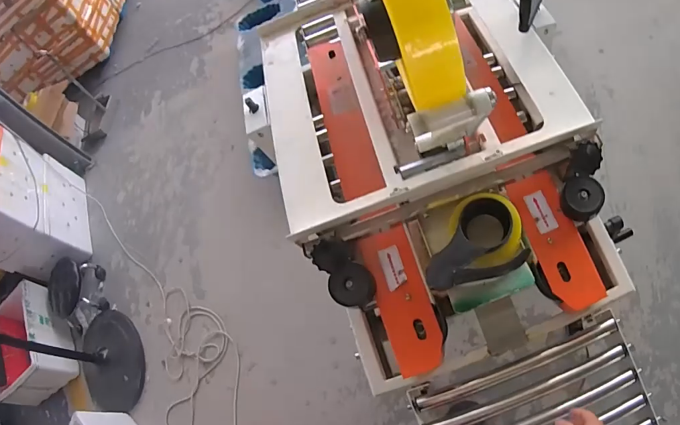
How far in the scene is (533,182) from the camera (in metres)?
0.649

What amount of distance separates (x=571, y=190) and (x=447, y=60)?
43.9 centimetres

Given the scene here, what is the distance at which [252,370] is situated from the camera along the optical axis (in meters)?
1.364

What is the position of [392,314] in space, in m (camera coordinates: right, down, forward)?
(0.084, 0.171, 0.678)

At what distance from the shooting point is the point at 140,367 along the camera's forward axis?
150.9 cm

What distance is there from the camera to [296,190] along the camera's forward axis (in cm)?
68.9

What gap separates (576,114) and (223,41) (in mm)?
1892

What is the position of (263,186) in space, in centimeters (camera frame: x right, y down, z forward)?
(-29.0, -9.4, 153.7)

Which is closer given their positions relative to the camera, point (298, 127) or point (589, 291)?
point (589, 291)

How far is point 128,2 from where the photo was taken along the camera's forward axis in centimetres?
248.1

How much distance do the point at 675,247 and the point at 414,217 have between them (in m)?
1.027

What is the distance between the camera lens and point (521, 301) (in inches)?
46.59

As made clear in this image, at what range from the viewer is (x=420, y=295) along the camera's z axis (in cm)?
66.8

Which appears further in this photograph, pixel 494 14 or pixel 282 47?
pixel 282 47

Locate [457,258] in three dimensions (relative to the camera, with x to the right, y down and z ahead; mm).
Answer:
(162, 65, 555)

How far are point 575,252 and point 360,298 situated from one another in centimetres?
36.9

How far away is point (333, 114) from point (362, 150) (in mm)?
113

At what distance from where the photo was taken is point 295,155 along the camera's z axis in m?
0.701

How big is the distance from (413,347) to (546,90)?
1.594 ft

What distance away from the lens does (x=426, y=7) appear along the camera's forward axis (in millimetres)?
292

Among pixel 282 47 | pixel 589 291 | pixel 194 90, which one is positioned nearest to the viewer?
pixel 589 291

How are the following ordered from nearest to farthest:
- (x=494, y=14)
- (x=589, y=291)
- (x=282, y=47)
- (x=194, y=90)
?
(x=589, y=291), (x=494, y=14), (x=282, y=47), (x=194, y=90)
